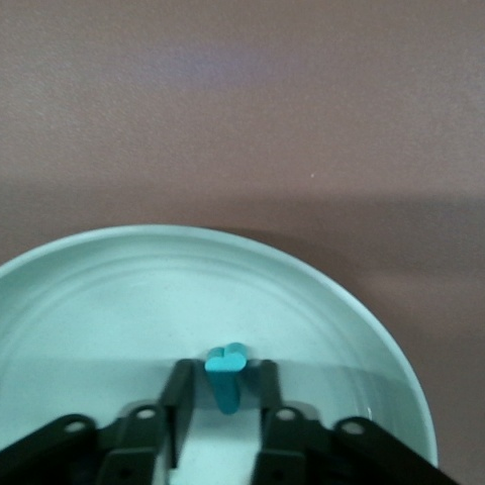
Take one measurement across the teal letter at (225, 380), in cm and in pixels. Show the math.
Physical span ≈ 2.7 cm
Endpoints: (225, 346), (225, 413)
Apparent span = 413 − 346 = 67 px
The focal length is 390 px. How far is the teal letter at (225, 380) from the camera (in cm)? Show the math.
Depth = focal length × physical span ÷ apparent span = 390 × 2.7 ÷ 67 = 15.7 cm
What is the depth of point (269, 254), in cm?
12.7
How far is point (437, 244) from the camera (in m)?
0.151
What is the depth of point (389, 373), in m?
0.140
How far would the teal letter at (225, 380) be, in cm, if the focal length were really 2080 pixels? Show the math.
Depth = focal length × physical span ÷ apparent span = 2080 × 2.7 ÷ 67 = 83.8 cm
